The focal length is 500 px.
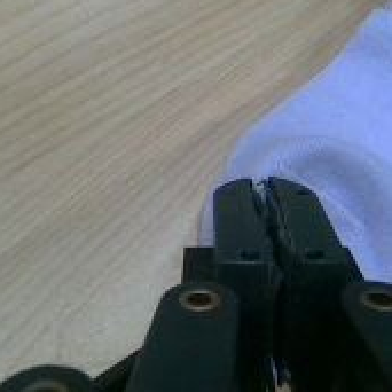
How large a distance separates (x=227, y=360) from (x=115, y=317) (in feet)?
0.284

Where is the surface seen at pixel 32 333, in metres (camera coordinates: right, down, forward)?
(-0.045, 0.038, 0.138)

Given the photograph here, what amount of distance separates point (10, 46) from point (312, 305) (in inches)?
5.85

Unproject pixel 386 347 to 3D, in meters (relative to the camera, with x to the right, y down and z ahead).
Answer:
(0.024, 0.019, 0.062)

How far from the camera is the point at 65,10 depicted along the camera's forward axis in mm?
188

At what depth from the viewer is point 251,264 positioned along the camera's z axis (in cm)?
8.0

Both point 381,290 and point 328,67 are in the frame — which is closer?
point 381,290

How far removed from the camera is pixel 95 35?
184 mm

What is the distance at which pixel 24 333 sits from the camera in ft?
0.451

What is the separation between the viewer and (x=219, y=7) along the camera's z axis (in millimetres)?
197

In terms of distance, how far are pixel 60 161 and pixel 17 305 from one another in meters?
0.047

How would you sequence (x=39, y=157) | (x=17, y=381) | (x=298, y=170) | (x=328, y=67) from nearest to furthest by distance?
(x=17, y=381)
(x=298, y=170)
(x=39, y=157)
(x=328, y=67)

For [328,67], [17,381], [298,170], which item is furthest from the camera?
[328,67]

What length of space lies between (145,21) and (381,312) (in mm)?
153

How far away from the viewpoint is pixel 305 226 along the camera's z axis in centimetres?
8.8

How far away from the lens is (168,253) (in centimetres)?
15.1

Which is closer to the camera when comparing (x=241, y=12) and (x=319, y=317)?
(x=319, y=317)

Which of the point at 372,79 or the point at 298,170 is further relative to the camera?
the point at 372,79

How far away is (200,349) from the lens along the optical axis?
0.208 feet

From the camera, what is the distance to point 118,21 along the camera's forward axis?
0.188m

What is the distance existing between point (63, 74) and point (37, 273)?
0.072 m

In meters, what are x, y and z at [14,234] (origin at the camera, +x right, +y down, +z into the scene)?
(-0.054, 0.012, 0.149)

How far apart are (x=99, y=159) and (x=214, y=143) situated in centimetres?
3.9
